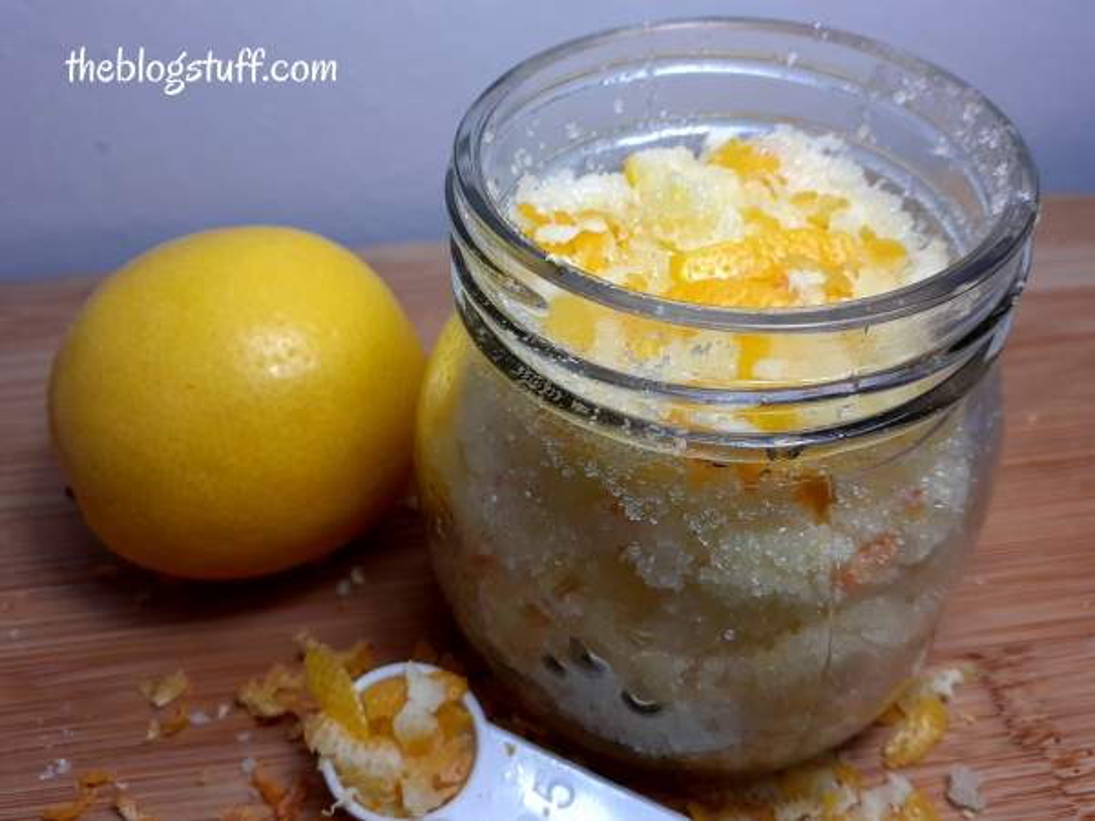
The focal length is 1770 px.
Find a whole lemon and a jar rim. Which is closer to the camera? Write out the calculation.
Whole lemon: at (236, 402), depth ≈ 28.9 cm
Jar rim: at (749, 318), depth ≈ 22.9 cm
Compare the depths: 22.9 < 28.9
Answer: jar rim
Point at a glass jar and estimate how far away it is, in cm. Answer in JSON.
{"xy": [718, 469], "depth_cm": 24.2}
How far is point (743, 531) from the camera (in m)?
0.243
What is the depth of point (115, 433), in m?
0.291
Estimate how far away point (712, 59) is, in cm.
30.0
